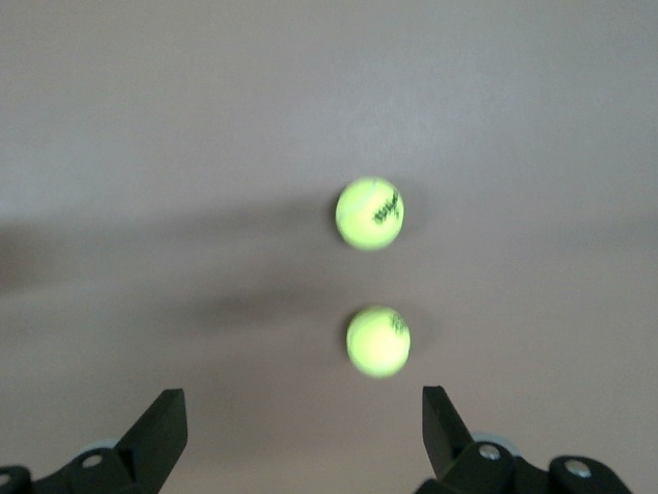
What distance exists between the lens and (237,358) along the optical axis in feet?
1.551

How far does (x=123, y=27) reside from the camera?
40.7 cm

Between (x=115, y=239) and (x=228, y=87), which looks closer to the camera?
(x=228, y=87)

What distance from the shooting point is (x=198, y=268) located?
45.3 centimetres

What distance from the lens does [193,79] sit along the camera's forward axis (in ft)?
1.363

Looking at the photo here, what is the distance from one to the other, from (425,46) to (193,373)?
445 millimetres

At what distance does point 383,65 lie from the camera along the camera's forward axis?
0.411m

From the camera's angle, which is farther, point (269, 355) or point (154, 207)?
point (269, 355)

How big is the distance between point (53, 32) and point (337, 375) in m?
0.477

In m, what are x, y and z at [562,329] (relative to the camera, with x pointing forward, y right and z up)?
(0.463, 0.272, -0.096)

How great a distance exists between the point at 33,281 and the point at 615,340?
67.8cm

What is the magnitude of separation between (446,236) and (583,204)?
154mm

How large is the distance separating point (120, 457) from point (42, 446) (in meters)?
0.525

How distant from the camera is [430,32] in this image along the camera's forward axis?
1.329 ft

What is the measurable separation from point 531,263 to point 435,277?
0.109 meters

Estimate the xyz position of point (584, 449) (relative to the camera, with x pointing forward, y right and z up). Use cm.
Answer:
(49.2, 31.8, -25.2)

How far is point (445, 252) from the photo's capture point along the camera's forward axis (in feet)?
1.470

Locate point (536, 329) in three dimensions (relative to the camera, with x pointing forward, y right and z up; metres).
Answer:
(0.464, 0.242, -0.096)

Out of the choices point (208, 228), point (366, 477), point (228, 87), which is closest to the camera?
point (228, 87)

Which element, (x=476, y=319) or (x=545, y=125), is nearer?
(x=545, y=125)

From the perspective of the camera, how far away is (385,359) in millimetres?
410

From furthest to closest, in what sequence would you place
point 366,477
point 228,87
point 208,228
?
point 366,477 > point 208,228 > point 228,87

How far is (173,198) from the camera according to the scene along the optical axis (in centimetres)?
43.9
